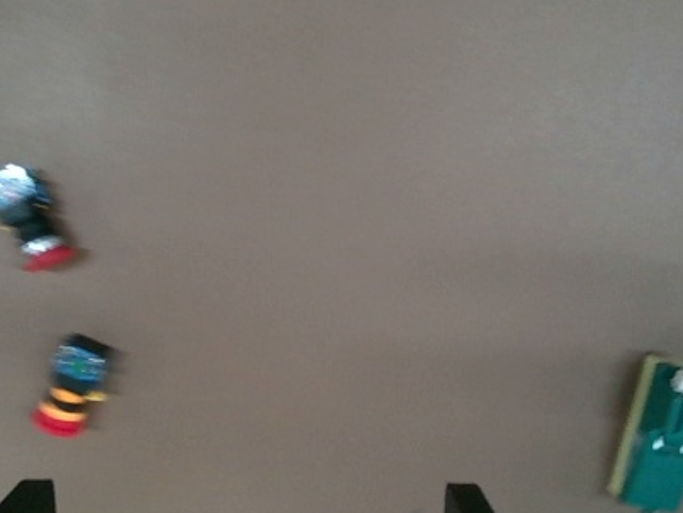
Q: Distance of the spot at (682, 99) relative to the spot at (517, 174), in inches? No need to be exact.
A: About 5 inches, straight-line.
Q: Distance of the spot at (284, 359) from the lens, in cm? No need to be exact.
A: About 54 centimetres from the camera.
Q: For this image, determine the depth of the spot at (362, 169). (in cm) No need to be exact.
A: It's roughly 52 centimetres from the lens.
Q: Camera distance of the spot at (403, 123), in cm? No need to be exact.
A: It's 52 centimetres away.
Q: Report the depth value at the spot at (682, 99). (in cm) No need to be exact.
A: It's about 53 centimetres away.
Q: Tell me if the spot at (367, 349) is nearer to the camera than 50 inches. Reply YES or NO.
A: YES.
